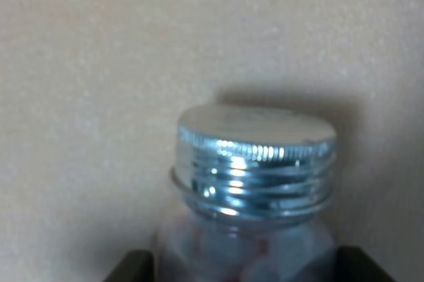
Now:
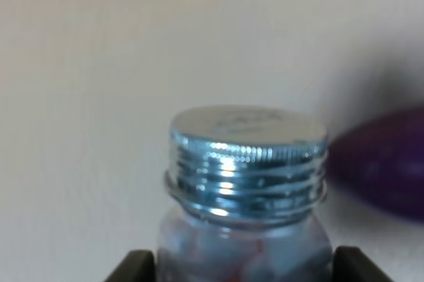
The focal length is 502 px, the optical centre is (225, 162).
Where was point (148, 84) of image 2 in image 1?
out of view
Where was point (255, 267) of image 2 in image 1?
moved
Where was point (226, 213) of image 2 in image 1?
moved
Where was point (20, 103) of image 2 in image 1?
out of view
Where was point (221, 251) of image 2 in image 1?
moved
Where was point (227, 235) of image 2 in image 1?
moved
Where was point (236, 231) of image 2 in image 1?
moved
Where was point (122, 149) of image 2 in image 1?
out of view
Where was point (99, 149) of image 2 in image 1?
out of view
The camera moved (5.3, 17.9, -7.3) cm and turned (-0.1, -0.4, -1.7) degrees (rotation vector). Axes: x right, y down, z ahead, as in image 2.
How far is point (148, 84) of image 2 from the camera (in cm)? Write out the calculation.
Match in image 1: out of view, so can't triangulate
Estimated depth ~ 20.6 cm
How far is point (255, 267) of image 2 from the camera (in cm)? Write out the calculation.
Match in image 1: it moved, so can't triangulate
Estimated depth ~ 9.5 cm
